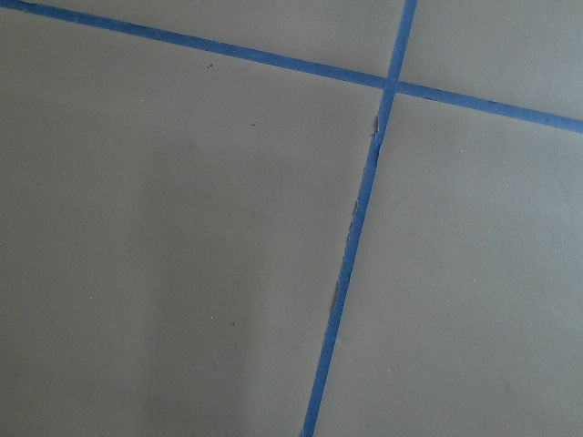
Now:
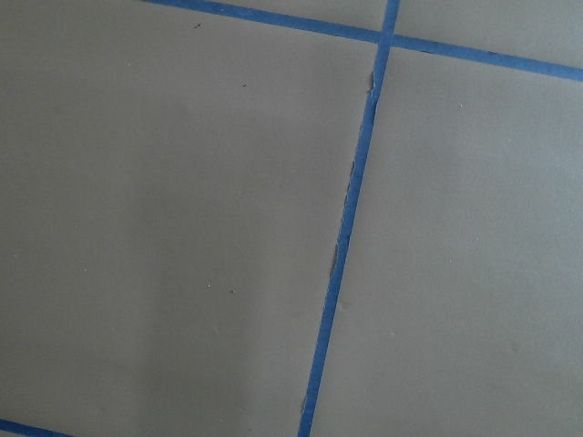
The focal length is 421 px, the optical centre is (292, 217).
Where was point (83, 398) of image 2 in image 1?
[83, 424]
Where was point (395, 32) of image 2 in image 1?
[400, 79]
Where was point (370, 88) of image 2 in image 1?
[374, 132]
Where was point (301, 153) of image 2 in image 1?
[305, 191]
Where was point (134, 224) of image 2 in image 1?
[141, 255]
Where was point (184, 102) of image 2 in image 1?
[194, 138]
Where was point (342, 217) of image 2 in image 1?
[343, 254]
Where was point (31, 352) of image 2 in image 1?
[34, 377]
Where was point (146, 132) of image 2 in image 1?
[156, 166]
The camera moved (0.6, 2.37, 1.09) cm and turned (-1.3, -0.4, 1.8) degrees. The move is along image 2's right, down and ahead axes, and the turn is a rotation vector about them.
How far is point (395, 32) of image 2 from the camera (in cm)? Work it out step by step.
In image 1: (400, 79)
Lens distortion: small
With the camera's turn undone = (400, 79) rotated by (1.3, 0.4, -1.8) degrees = (399, 65)
Disparity in y = 65 − 32 = 33 px
Pixels from centre = 65 − 217 = -152 px
Depth = (focal length × move down − pixels from centre × move ahead) / disparity = (421 × 2.37 − (-152) × 1.09) / 33 = (997.77 − (-165.68)) / 33 = 1163.45 / 33 = 35.3 cm
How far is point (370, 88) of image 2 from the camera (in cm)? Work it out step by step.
In image 1: (374, 132)
Lens distortion: small
With the camera's turn undone = (374, 132) rotated by (1.3, 0.4, -1.8) degrees = (375, 119)
Disparity in y = 119 − 88 = 31 px
Pixels from centre = 119 − 217 = -98 px
Depth = (focal length × move down − pixels from centre × move ahead) / disparity = (421 × 2.37 − (-98) × 1.09) / 31 = (997.77 − (-106.82)) / 31 = 1104.59 / 31 = 35.6 cm
